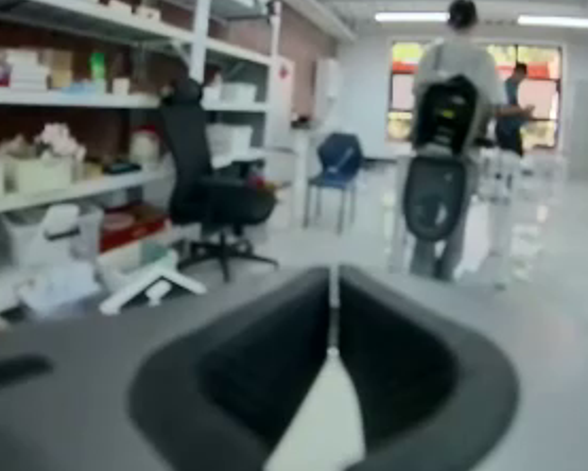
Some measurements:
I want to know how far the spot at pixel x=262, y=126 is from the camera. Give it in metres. Estimated at 2.810 metres.
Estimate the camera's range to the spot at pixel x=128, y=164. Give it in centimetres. The camera is 170.5 centimetres from the spot at pixel x=128, y=164.
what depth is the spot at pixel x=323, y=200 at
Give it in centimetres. Around 354.0 centimetres.
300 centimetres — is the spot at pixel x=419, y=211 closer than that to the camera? Yes
